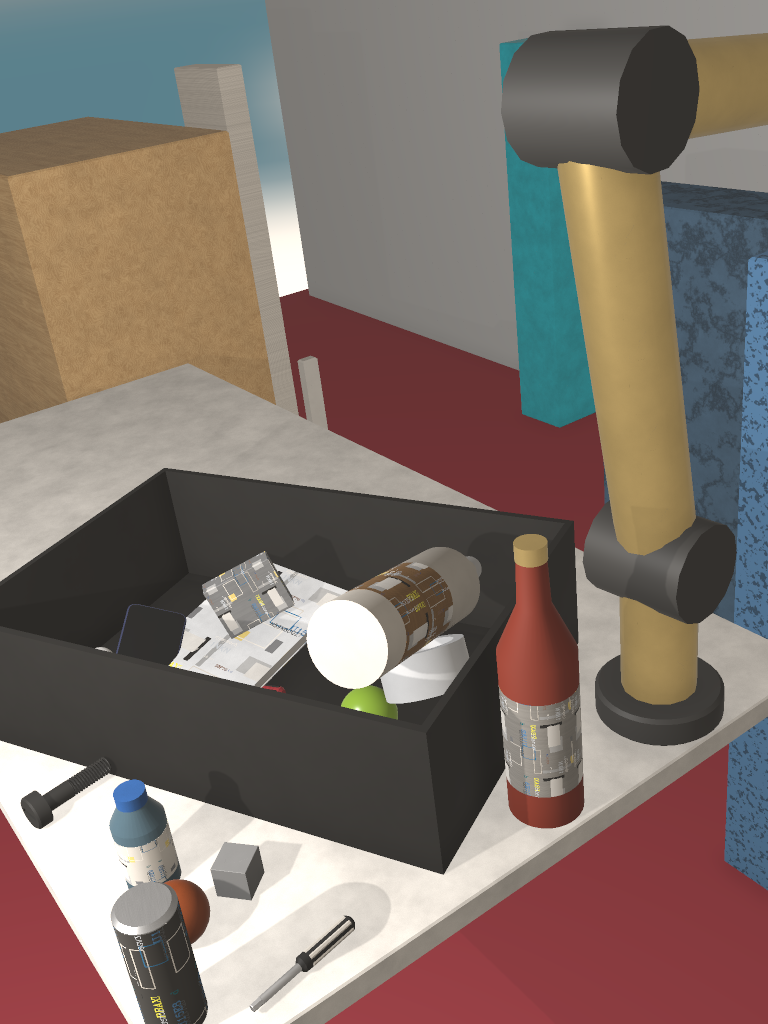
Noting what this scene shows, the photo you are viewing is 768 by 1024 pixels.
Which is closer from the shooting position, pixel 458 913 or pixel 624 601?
pixel 458 913

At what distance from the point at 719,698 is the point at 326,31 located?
4665 mm

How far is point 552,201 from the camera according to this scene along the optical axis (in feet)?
12.166

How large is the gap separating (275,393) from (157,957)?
117.58 inches

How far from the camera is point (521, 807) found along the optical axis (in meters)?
1.054

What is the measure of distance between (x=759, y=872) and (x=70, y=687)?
147.6 centimetres

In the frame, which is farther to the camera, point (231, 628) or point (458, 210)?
point (458, 210)

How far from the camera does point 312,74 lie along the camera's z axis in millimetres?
5295

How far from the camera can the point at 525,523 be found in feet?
4.151

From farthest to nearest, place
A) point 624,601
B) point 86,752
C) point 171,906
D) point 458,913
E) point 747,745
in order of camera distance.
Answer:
point 747,745 > point 86,752 > point 624,601 > point 458,913 > point 171,906

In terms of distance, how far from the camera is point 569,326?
3.948 metres

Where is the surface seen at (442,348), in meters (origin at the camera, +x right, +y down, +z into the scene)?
(0.275, -0.769, 5.060)

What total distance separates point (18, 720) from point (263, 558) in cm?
33.7

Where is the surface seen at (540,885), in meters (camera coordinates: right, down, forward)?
(0.311, 0.743, 2.138)

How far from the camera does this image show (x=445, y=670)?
1114 mm

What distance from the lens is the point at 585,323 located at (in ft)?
3.105

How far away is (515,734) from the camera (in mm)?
1013
